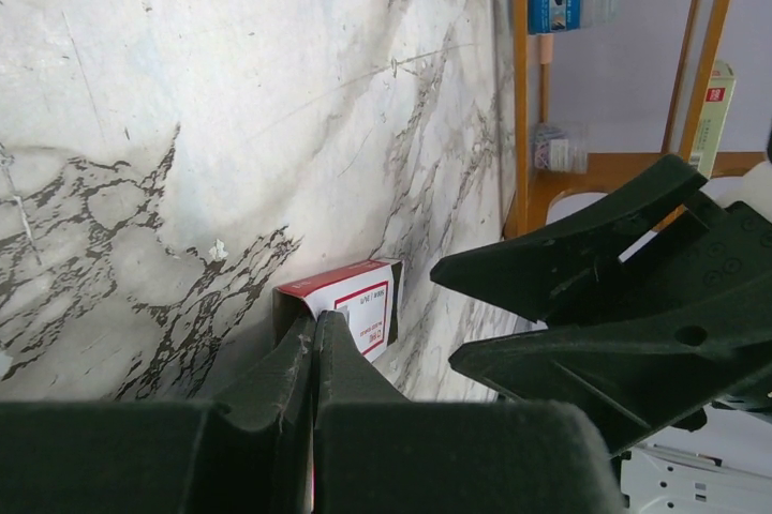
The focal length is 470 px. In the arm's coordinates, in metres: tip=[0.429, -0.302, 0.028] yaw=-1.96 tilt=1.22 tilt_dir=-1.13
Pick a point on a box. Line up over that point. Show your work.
Box: at (357, 289)
Going straight down, the gripper lands at: (295, 317)
Error right in the picture ≈ 0.022 m
Error up in the picture ≈ 0.007 m
Picture right, in the arm's axes = (cos(yaw), sin(yaw)) = (cos(-1.96), sin(-1.96)) = (-0.379, -0.925)
Picture up, in the arm's axes = (-sin(yaw), cos(yaw)) = (0.925, -0.379)
Move = error right × picture right + error up × picture up = 0.022 × (-0.379, -0.925) + 0.007 × (0.925, -0.379) = (-0.002, -0.023) m
Goal = tip + move = (0.429, -0.302) + (-0.002, -0.023) = (0.427, -0.325) m
Length of the move = √((-0.002)² + (-0.023)²) = 0.023 m
Already lined up (within 0.02 m)? 0.023 ≥ 0.02, so no
